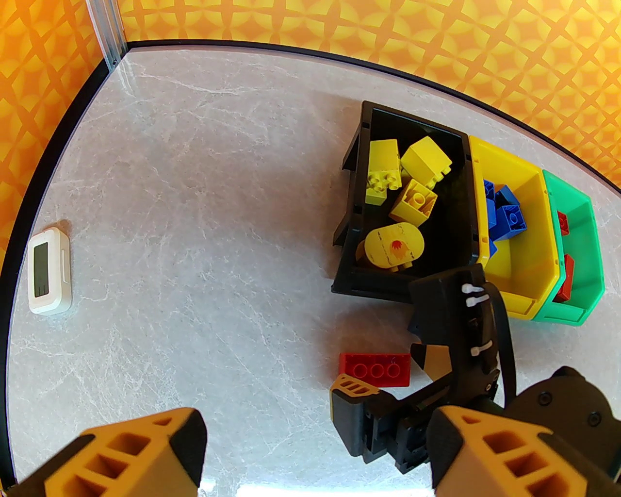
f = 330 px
Does the yellow lego @ [425, 163] have to shift right or left so it's in the horizontal middle of the photo?
Left.
In this image, should the gripper shift left or right to narrow the gap between itself and the black bin @ [449, 232]?
Right.
In the photo, does the yellow bin @ [525, 270] lie right or left of the yellow lego @ [425, 163]?
Right.
Which sideways direction should the gripper take to stay clear of the blue brick @ [510, 220]?
Left.
Compared to the yellow lego @ [425, 163], is the yellow bin @ [525, 270] down or up on screen?
Down.
Picture the gripper moving 0.6 meters forward the way it points: would its fingertips end up short of the yellow lego @ [425, 163]? Reply YES or NO.
NO.
